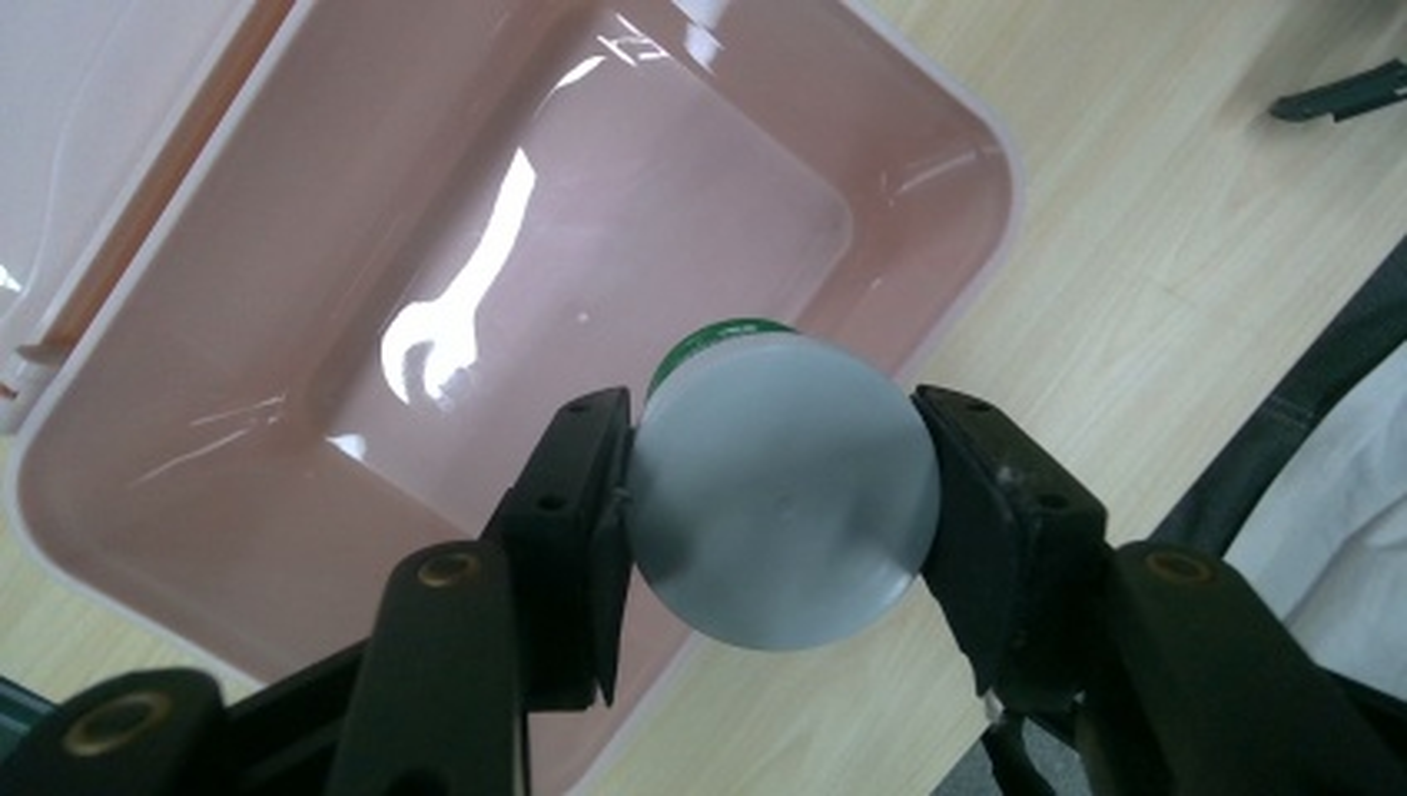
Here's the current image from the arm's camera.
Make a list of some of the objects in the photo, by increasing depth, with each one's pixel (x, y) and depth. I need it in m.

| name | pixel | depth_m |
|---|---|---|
| black plastic part | [150, 731] | 0.064 |
| black plastic part | [1229, 701] | 0.065 |
| black plastic part | [436, 701] | 0.065 |
| black plastic part | [562, 535] | 0.089 |
| black plastic part | [1017, 558] | 0.090 |
| pink plastic bin | [413, 233] | 0.279 |

